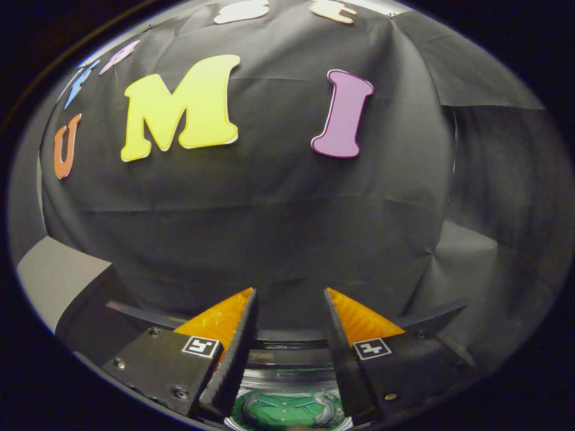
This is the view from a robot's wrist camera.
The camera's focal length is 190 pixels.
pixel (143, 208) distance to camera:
470 millimeters.
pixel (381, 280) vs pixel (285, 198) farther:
Pixel (381, 280).
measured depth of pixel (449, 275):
392 millimeters.
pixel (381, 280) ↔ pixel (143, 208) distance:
853 millimeters.
